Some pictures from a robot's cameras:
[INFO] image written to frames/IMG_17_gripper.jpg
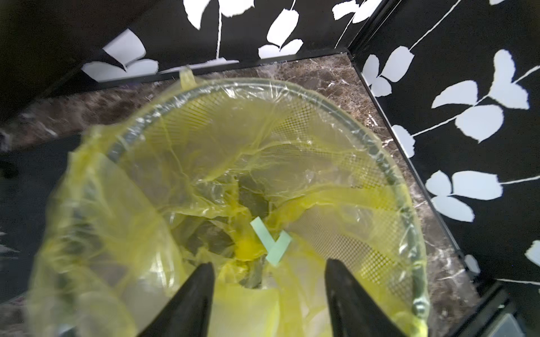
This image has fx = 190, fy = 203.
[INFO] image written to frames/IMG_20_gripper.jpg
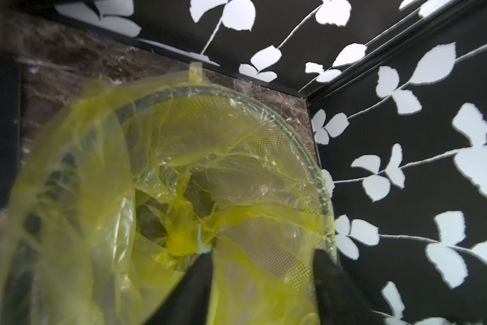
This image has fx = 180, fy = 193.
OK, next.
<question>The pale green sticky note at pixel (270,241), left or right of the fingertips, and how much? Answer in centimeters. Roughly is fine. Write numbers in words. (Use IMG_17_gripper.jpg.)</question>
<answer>Right one centimetre.</answer>
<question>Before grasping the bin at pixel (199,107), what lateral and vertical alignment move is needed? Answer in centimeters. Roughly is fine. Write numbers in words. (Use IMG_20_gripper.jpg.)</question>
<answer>Left six centimetres / up five centimetres.</answer>
